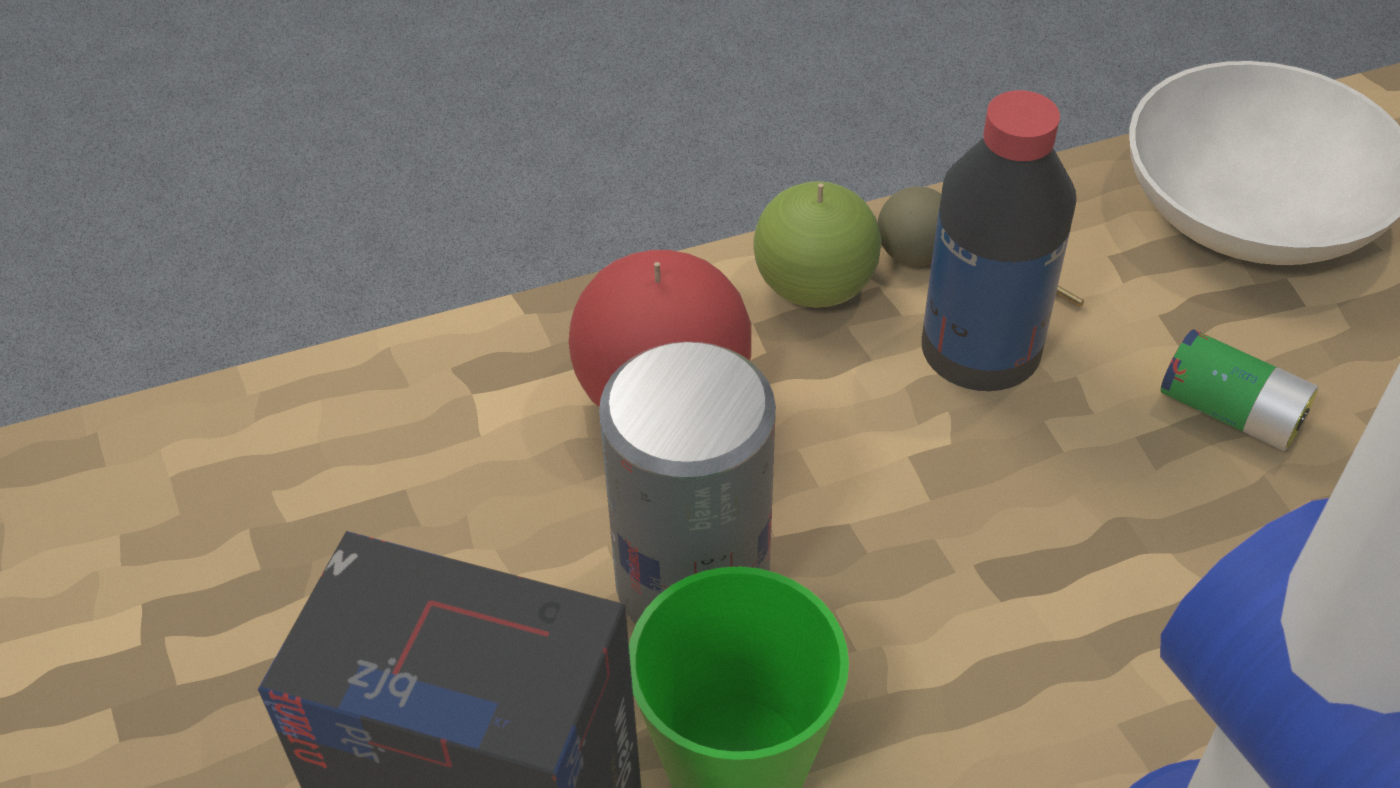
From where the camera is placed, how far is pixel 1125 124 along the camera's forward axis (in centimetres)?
232.5

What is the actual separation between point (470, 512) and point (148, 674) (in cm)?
15.0

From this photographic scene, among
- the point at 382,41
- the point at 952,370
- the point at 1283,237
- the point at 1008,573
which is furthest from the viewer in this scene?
the point at 382,41

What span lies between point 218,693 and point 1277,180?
1.919ft

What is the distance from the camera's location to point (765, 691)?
639mm

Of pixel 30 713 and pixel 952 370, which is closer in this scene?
pixel 30 713

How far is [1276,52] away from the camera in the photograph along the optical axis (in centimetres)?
242.9

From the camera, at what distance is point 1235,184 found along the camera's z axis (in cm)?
84.1

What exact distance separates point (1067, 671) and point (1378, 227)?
28.3cm

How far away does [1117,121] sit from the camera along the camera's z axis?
7.644 ft

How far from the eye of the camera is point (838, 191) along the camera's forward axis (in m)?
0.77

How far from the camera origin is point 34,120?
236.2cm

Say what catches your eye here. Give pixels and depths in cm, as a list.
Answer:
- bowl [1267,161]: 85.2 cm
- bottle [999,248]: 68.6 cm

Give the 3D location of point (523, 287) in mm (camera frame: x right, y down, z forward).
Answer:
(-235, -142, 2126)

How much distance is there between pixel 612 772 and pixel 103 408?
1.186ft

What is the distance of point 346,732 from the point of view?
47.5 centimetres

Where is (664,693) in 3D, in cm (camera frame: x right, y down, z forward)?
(-1.4, 11.5, 61.5)

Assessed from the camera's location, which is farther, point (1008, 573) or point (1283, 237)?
point (1283, 237)
